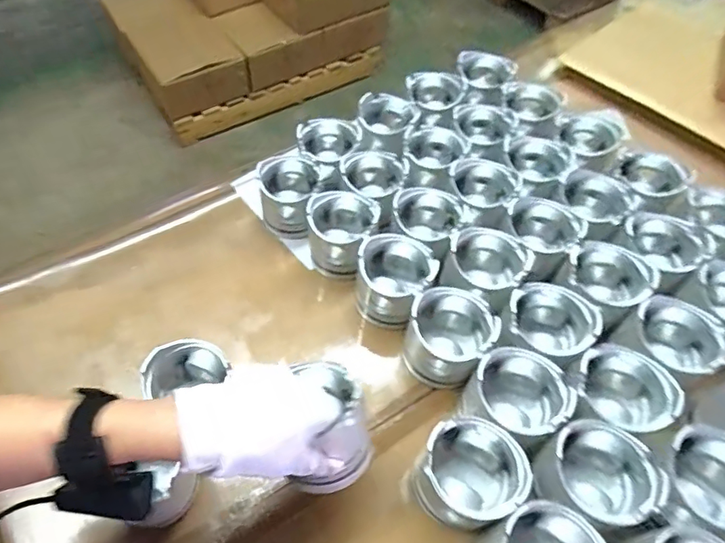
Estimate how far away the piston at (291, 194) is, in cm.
70.1
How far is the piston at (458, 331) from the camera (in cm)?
57.1
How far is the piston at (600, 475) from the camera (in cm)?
47.1
